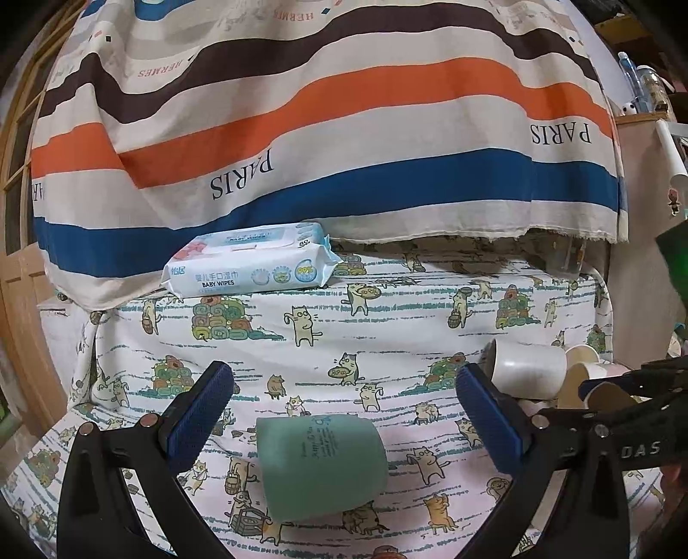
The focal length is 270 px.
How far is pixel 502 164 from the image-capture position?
253mm

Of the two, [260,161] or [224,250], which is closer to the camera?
[224,250]

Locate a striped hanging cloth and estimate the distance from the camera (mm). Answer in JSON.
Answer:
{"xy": [344, 129], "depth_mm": 297}

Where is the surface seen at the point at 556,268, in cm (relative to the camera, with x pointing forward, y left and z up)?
(34.8, -37.1, 3.2)

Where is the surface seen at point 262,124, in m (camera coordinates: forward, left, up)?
(0.316, 0.116, 0.234)

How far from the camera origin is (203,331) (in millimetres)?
279

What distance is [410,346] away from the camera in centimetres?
31.8

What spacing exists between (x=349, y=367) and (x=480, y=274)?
0.23m

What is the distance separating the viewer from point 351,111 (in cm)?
28.6

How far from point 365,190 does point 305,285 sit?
0.15 m

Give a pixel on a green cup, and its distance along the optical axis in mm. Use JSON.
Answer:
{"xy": [320, 467], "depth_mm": 143}

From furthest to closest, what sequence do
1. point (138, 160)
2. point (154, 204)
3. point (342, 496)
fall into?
point (154, 204), point (138, 160), point (342, 496)

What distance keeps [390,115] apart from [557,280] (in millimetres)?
368

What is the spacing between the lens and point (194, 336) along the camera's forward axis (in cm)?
27.7

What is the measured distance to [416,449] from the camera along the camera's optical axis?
236mm

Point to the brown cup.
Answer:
(606,398)

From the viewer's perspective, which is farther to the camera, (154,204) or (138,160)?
(154,204)

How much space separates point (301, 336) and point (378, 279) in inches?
4.99

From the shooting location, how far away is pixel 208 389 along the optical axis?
0.285 ft

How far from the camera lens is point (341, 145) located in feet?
1.00
